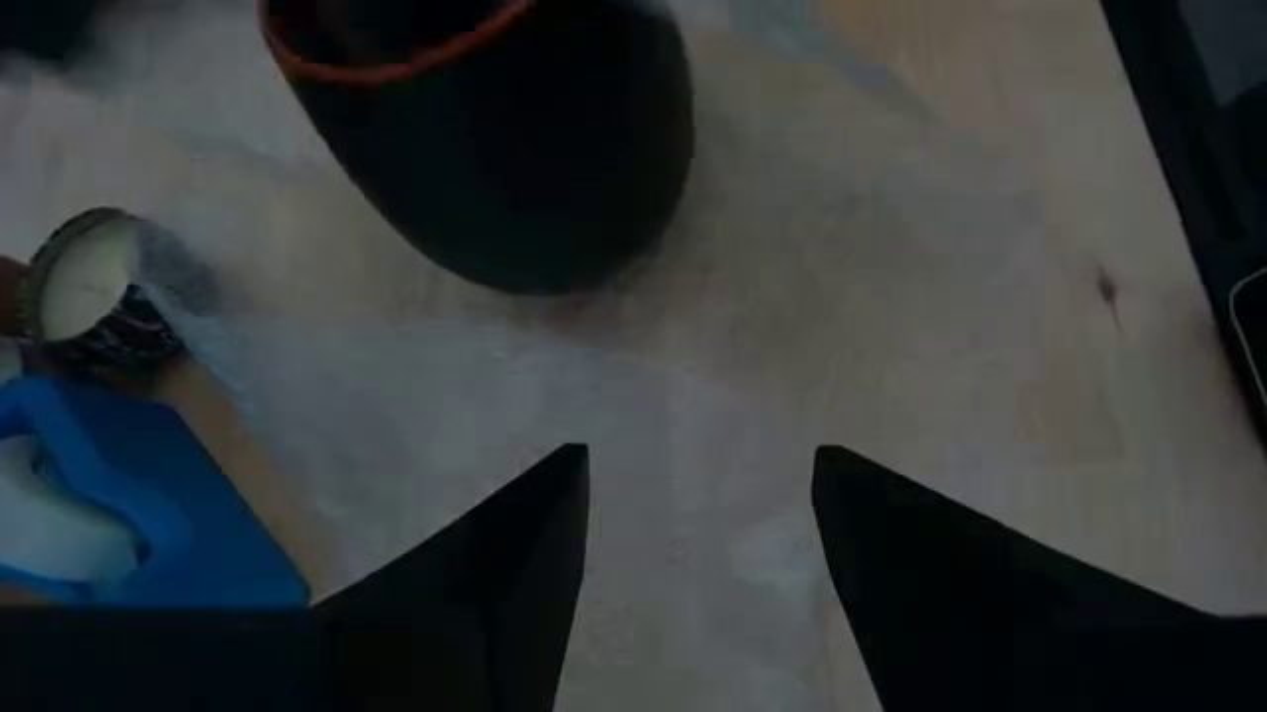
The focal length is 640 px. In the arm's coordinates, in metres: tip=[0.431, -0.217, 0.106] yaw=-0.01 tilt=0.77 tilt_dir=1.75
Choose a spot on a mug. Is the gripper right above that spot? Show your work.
Mug: pixel (495, 137)
Where the gripper would land: (732, 546)
Offset right in the image ≈ -0.045 m
Offset up in the image ≈ 0.083 m
Image right, in the arm's axes = (cos(yaw), sin(yaw)) = (cos(-0.01), sin(-0.01)) = (1.000, -0.010)
Image up, in the arm's axes = (-sin(yaw), cos(yaw)) = (0.010, 1.000)
Move = offset right × image right + offset up × image up = -0.045 × (1.000, -0.010) + 0.083 × (0.010, 1.000) = (-0.044, 0.083) m
Target = tip + move = (0.431, -0.217) + (-0.044, 0.083) = (0.387, -0.134) m
Length of the move = √((-0.044)² + 0.083²) = 0.094 m
Lined up (within 0.02 m)? 0.094 ≥ 0.02, so no
